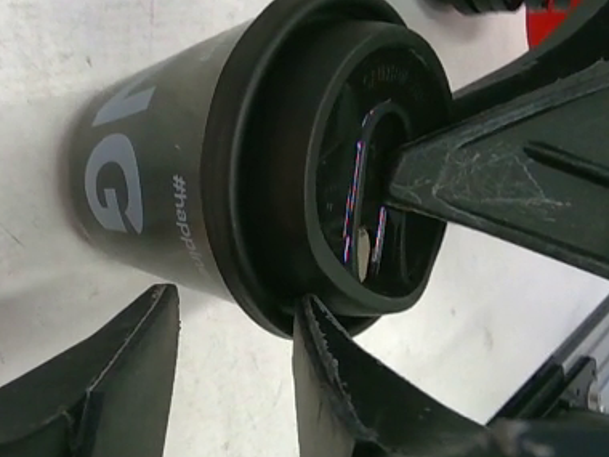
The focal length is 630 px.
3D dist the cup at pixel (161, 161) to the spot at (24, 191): 7.1 centimeters
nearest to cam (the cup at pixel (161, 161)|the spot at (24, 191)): the cup at pixel (161, 161)
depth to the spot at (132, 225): 16.9 centimeters
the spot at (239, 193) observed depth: 13.4 centimeters
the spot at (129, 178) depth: 16.2 centimeters
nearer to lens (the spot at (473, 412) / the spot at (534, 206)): the spot at (534, 206)
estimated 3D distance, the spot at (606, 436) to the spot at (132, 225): 15.0 centimeters
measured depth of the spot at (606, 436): 3.4 centimeters
